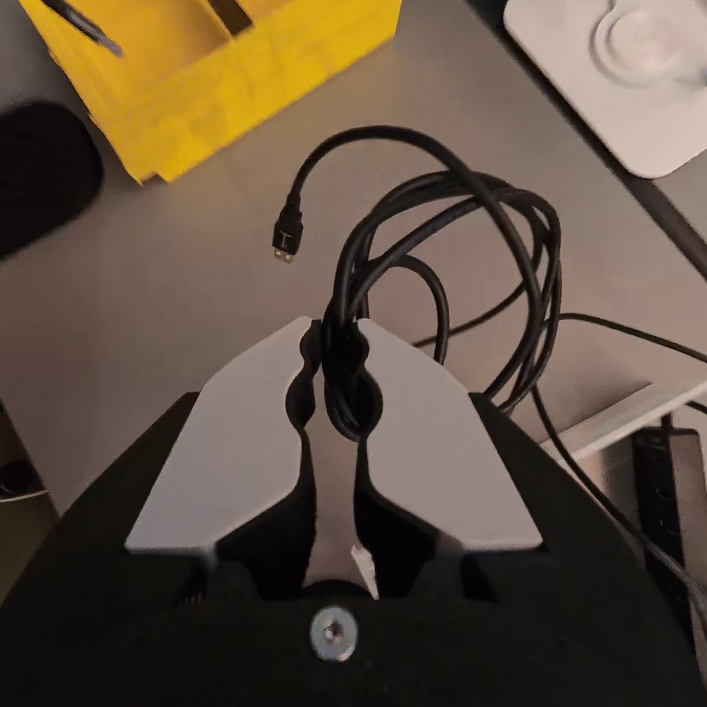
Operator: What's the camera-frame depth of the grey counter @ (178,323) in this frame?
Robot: about 371 mm
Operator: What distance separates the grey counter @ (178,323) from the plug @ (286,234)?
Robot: about 255 mm
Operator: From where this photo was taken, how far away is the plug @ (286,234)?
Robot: about 155 mm
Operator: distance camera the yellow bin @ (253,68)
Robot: about 322 mm
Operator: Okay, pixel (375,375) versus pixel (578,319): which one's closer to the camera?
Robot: pixel (375,375)
